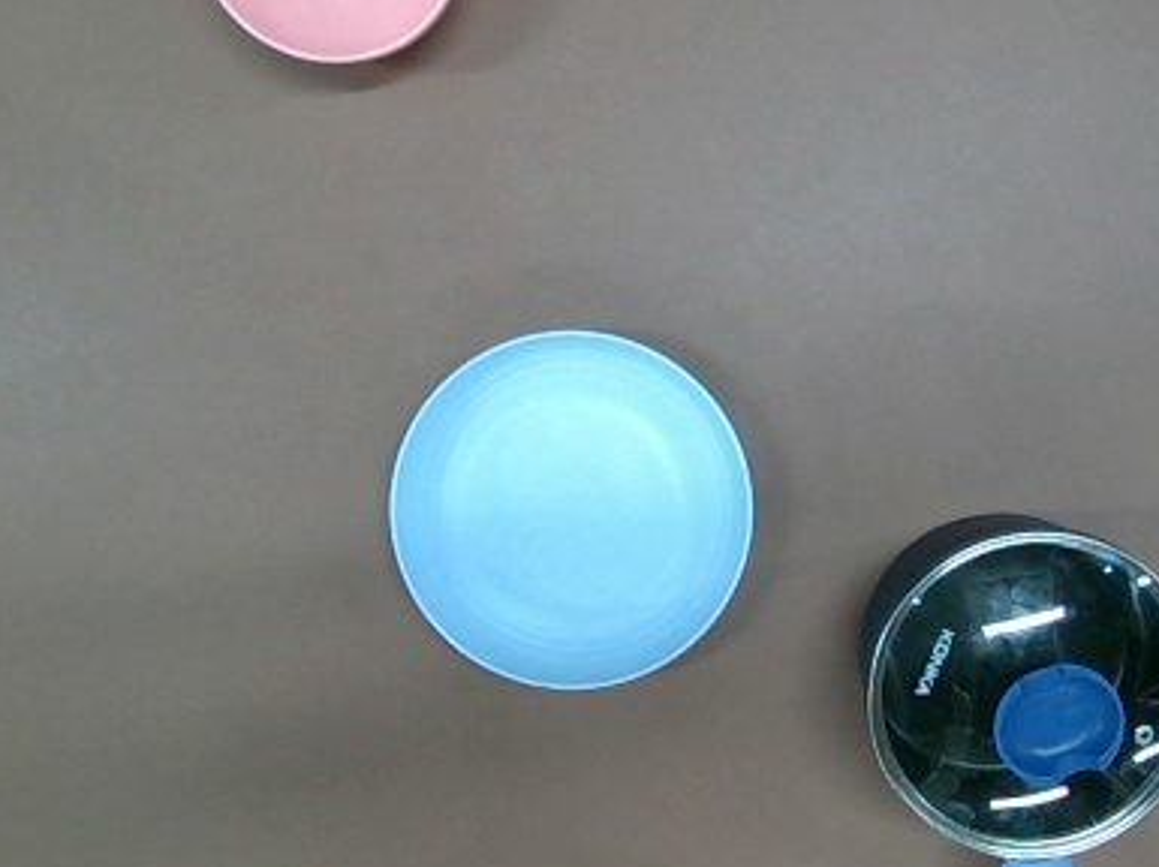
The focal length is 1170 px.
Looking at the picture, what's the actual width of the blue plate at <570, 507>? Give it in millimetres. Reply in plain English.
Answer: Side to side, the width of the blue plate at <570, 507> is about 198 millimetres.
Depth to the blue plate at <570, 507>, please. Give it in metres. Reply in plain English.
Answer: From the lens, the blue plate at <570, 507> is about 0.662 metres away.
